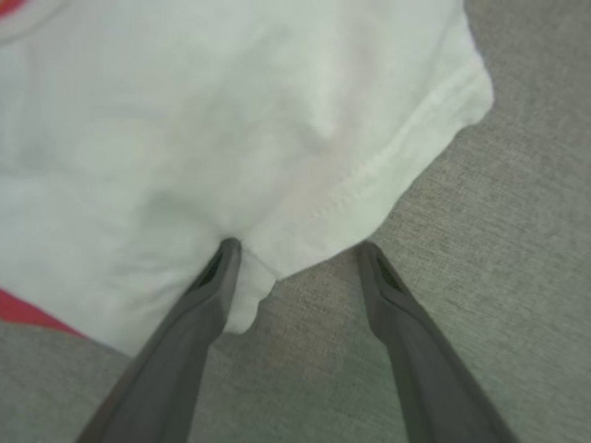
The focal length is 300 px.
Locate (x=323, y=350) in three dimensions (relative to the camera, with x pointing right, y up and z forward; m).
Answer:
(0.009, -0.041, 0.097)

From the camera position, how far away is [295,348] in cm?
9.7

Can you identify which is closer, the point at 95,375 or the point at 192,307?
the point at 192,307

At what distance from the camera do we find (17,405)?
0.10 metres

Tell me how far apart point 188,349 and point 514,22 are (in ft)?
0.44

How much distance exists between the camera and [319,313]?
0.315 feet

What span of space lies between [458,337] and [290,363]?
0.180 feet

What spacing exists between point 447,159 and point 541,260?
1.79 inches

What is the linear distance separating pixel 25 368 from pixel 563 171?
0.630 feet

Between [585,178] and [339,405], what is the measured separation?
10.9 cm

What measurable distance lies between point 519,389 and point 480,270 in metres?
0.04

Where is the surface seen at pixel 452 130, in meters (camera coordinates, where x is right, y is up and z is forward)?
(0.049, 0.028, 0.095)

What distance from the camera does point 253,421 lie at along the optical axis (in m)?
0.10

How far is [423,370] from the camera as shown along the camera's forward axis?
0.07m

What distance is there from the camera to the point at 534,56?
0.10m

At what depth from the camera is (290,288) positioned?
0.10m

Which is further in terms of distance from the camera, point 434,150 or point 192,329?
point 434,150

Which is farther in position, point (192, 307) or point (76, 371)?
point (76, 371)

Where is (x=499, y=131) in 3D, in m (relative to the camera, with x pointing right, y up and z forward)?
(0.064, 0.028, 0.095)

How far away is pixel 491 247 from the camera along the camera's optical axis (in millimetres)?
96

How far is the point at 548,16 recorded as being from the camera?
9.5 cm
